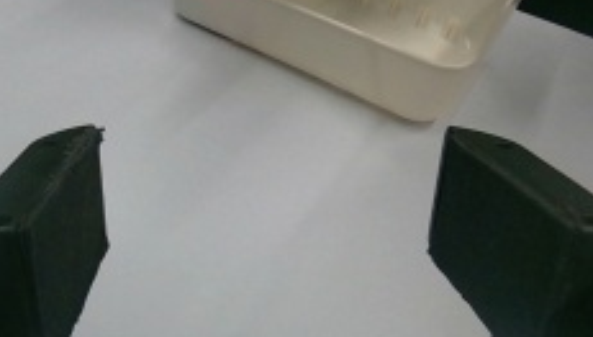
### Work out which of the spot at pixel (37, 186) and the spot at pixel (399, 45) is closer to the camera.
spot at pixel (37, 186)

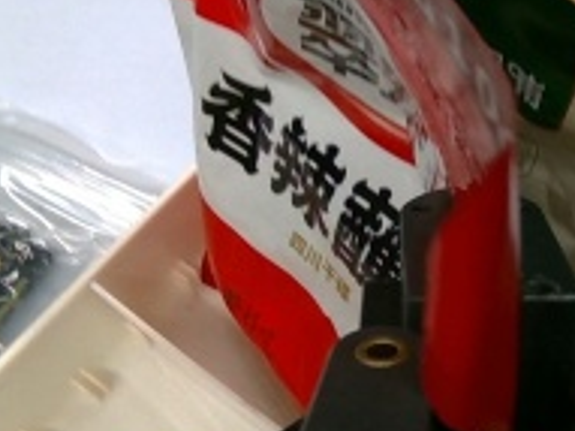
### Work out which of the spot at pixel (16, 278) and the spot at pixel (284, 194) is closer to the camera.
spot at pixel (284, 194)

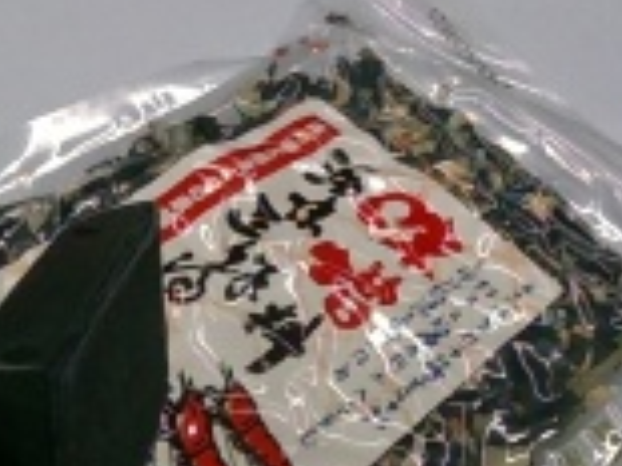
### Work out which of the spot at pixel (290, 74) and the spot at pixel (599, 387) is closer to the camera.
spot at pixel (599, 387)

